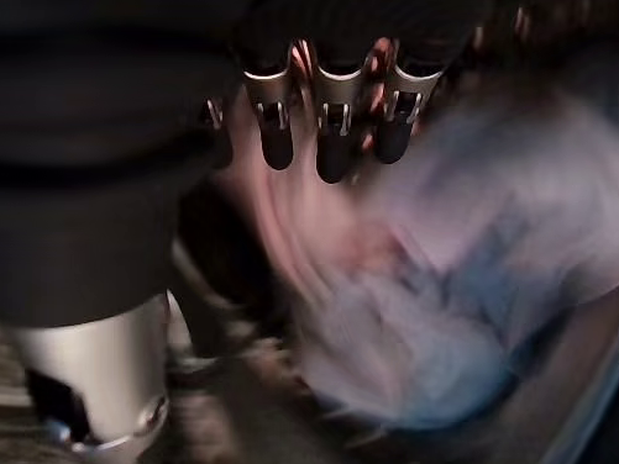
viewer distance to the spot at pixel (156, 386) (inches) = 2.9
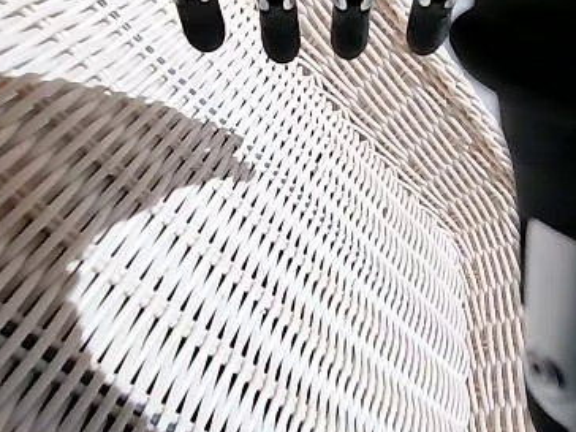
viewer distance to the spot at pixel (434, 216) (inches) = 12.2
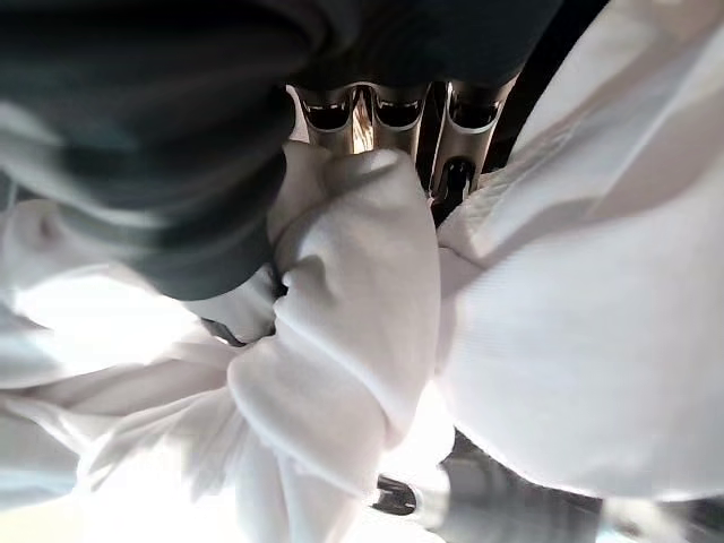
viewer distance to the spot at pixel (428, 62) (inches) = 2.8
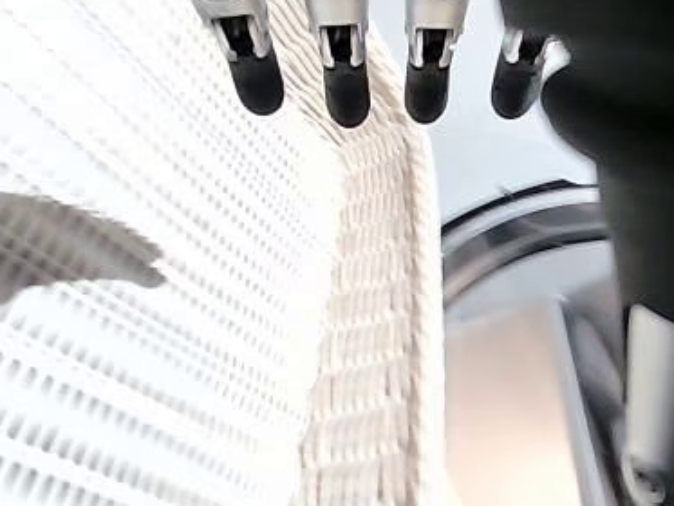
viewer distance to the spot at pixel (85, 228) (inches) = 8.0
